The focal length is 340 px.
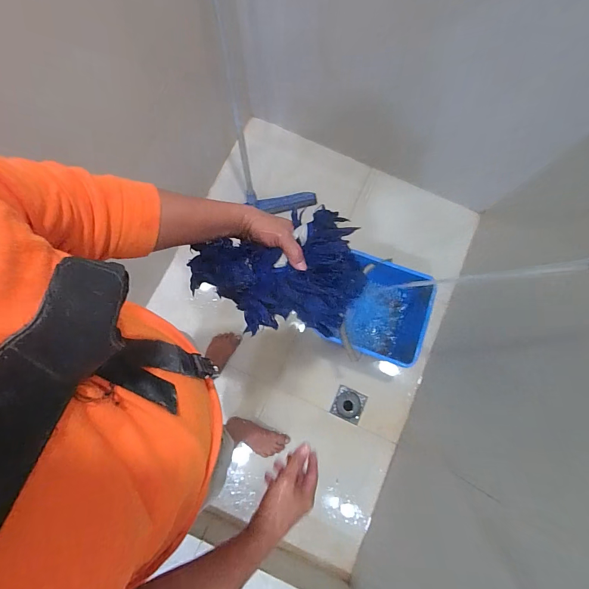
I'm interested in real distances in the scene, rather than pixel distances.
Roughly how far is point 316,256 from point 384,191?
1.064m

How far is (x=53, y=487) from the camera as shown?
20.5cm

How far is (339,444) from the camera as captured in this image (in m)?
1.279

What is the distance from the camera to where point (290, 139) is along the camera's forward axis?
4.773ft

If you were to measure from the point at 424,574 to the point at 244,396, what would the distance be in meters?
0.792

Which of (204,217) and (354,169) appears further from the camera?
(354,169)

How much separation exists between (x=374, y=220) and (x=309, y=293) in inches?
39.67

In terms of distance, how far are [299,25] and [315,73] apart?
16.1cm

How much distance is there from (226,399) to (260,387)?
13.9cm

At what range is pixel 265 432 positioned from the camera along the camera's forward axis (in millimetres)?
1270

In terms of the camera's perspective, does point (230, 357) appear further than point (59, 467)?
Yes

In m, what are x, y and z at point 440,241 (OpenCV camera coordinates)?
(0.595, -0.215, 1.391)

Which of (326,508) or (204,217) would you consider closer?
(204,217)

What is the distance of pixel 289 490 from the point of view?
494 mm

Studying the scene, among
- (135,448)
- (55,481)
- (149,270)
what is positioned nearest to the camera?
(55,481)

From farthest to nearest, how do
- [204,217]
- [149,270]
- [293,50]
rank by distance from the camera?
[149,270] > [293,50] > [204,217]

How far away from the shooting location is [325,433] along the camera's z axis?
4.221 ft

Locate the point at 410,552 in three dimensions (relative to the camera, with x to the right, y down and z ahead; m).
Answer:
(0.369, 0.819, 1.083)

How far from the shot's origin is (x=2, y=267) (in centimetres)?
20.5

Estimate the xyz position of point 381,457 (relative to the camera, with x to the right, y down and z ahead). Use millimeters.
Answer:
(322, 601, 1256)

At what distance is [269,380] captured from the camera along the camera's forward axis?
53.52 inches

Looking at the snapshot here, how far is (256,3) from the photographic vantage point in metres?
1.004

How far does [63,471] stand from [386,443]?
1.233 meters
